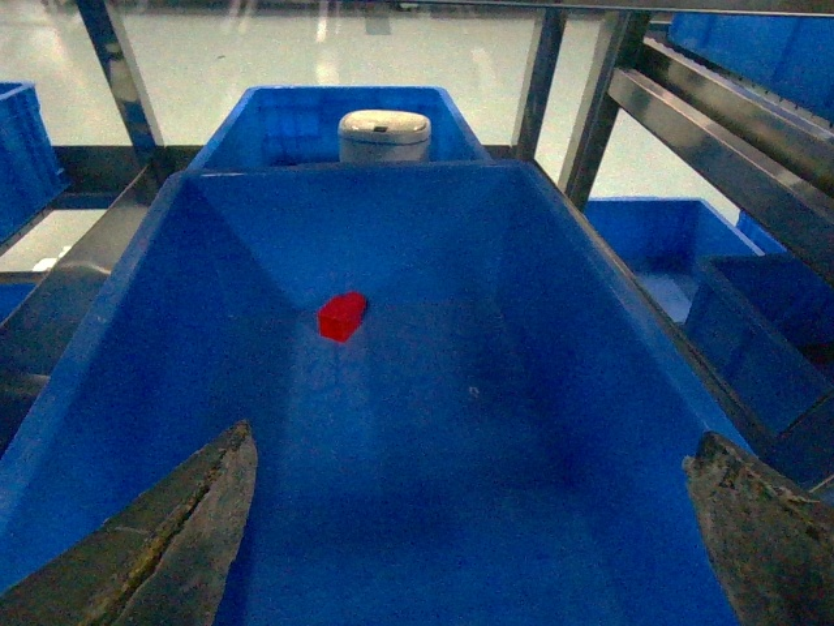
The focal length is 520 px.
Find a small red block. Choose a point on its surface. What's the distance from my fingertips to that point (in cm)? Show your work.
Where the fingertips would meet: at (471, 439), depth: about 10.1 cm
Small red block: at (340, 316), depth: about 55.8 cm
Ahead = object depth - fingertip depth = 55.8 - 10.1 = 45.7 cm
Right of the fingertips: about -10.0 cm
Down from the fingertips: about -2.9 cm
Straight-line distance = sqrt(ahead^2 + right^2 + down^2) = sqrt(45.7^2 + (-10.0)^2 + (-2.9)^2) = 46.9 cm
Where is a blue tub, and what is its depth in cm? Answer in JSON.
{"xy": [471, 466], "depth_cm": 44.7}
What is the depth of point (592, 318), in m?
0.387
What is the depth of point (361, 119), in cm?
77.5
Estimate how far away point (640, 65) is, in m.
0.811
